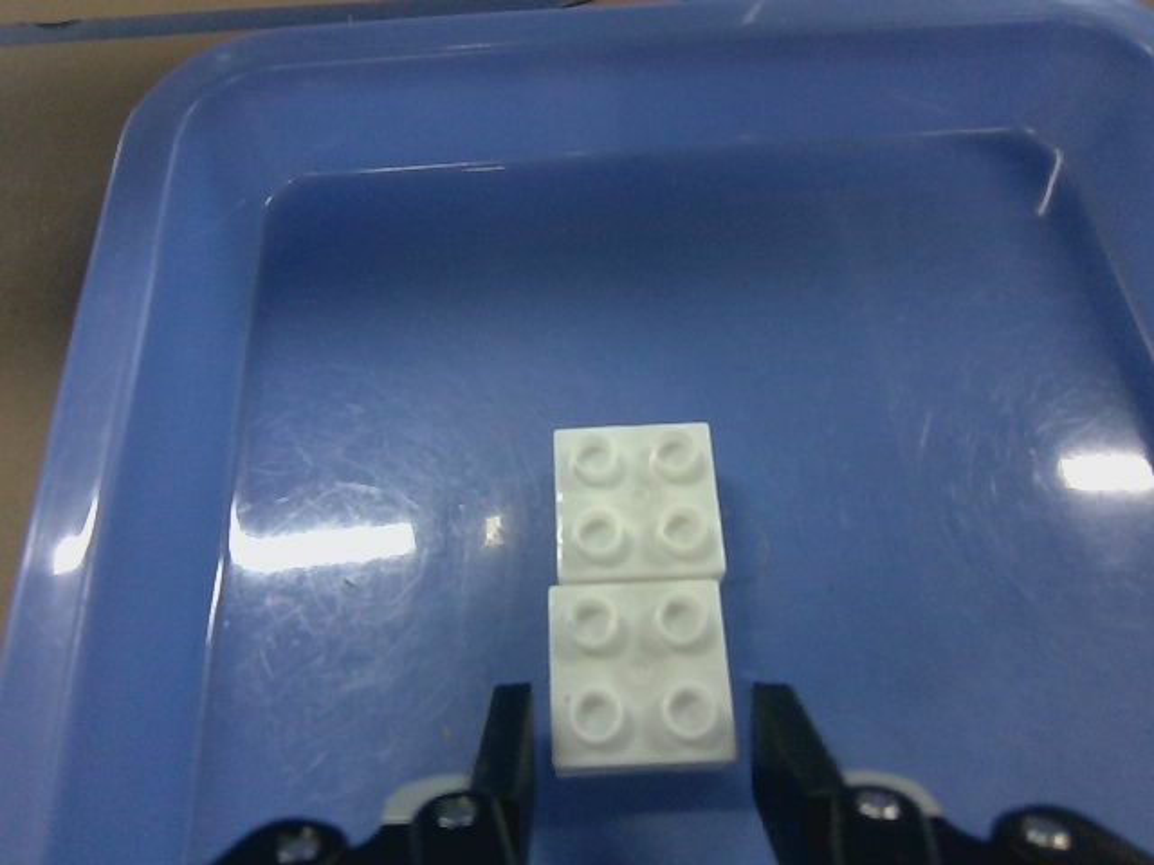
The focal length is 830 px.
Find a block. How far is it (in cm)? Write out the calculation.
Position in the image: (639, 514)
Edge pixels: (555, 506), (716, 500)
Size in the image = sqrt((716 - 555)**2 + (506 - 500)**2) = 161 px
True size ~ 3.1 cm
Distance = focal length * true size / size in the image = 830 * 3.1 / 161 = 16.0 cm
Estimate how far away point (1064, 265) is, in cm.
21.2
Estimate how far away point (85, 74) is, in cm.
25.6
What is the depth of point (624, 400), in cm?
19.7
